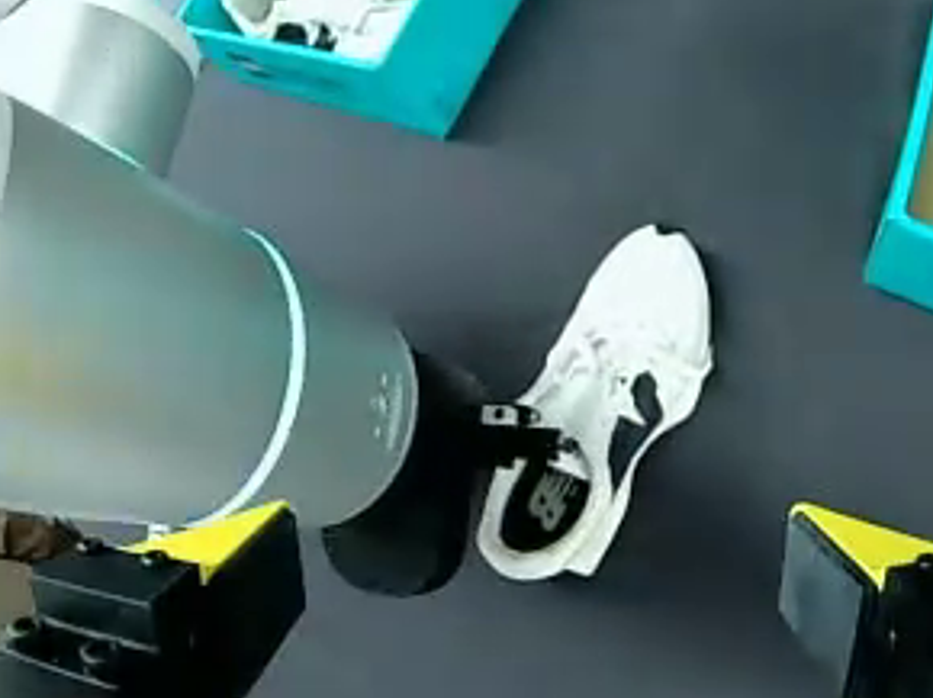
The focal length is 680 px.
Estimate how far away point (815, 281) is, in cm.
52.0
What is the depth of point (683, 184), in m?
0.58
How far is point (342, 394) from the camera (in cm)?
19.9
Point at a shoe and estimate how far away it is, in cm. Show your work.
Location: (628, 365)
Endpoints: (503, 574), (695, 254)
Span in the image = sqrt((695 - 503)^2 + (574 - 254)^2) = 373 px
Actual span: about 27.8 cm
Distance from the camera = focal length * actual span / span in the image = 680 * 27.8 / 373 = 50.7 cm
